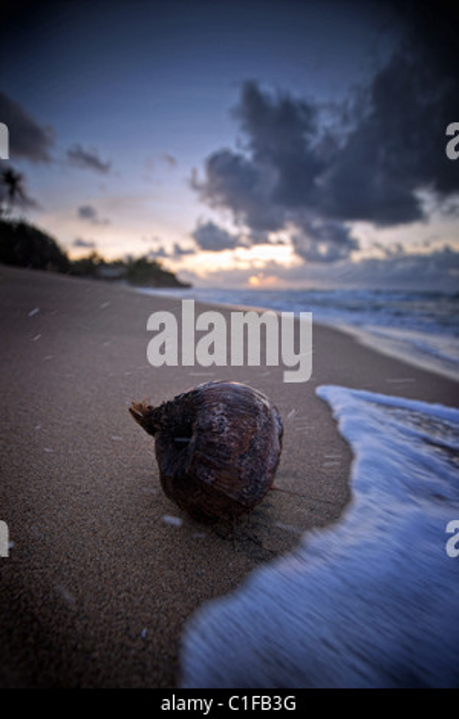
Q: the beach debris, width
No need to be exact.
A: 0.20 m
